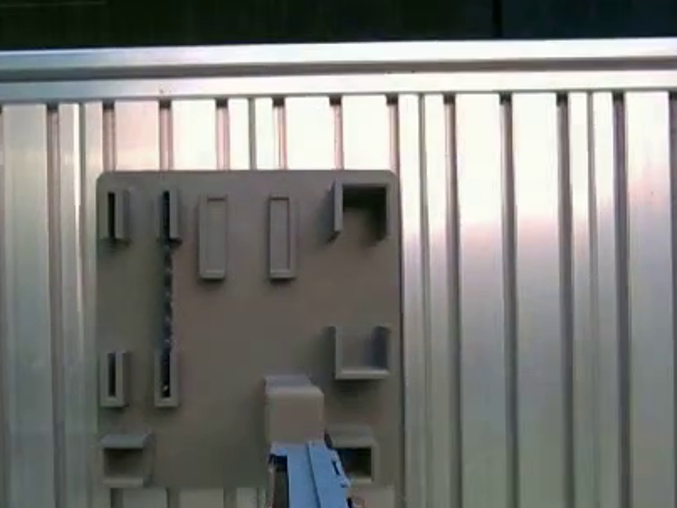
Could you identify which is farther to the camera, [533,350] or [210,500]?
[533,350]

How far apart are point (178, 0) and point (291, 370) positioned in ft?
3.432

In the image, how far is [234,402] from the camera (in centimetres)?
44.3

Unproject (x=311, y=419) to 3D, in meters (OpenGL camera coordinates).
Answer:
(-0.013, -0.079, -0.313)

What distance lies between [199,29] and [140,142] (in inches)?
35.76

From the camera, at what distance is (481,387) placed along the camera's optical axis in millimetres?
468

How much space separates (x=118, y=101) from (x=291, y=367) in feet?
0.721

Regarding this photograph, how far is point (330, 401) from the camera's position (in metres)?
0.451

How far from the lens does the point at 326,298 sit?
1.488 ft

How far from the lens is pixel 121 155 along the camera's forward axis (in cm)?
45.7

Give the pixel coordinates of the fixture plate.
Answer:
(246, 330)

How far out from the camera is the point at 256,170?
1.503ft

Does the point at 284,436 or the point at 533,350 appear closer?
the point at 284,436

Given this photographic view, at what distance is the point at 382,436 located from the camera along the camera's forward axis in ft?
1.488

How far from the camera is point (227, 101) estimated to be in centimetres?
47.1

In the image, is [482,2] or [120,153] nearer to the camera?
[120,153]

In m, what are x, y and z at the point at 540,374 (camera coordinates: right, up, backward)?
(0.140, -0.084, -0.472)

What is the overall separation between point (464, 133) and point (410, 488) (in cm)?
24.9
